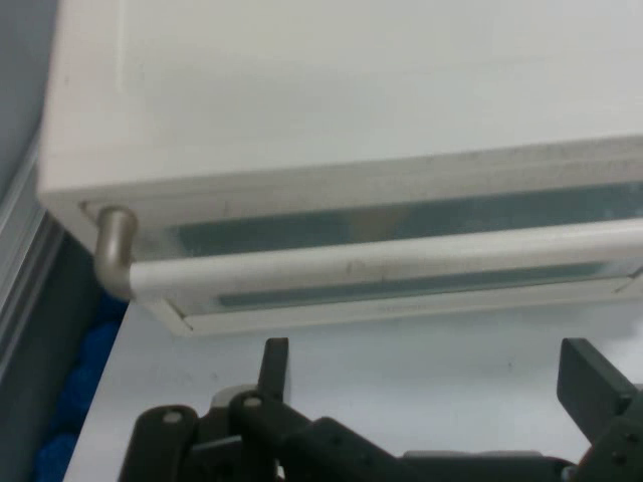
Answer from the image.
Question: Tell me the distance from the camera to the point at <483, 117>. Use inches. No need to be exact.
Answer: Depth: 13 inches.

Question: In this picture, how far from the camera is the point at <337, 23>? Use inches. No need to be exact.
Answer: Roughly 14 inches from the viewpoint.

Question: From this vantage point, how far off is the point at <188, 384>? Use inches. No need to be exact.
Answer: 22 inches from the camera.

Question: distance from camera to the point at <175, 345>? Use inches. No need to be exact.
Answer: 23 inches.

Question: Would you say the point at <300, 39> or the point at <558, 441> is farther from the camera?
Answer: The point at <558, 441> is further away.

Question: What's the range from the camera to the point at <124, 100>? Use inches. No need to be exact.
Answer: It's 14 inches away.

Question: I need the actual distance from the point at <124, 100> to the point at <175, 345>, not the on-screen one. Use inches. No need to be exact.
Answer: Close to 12 inches.

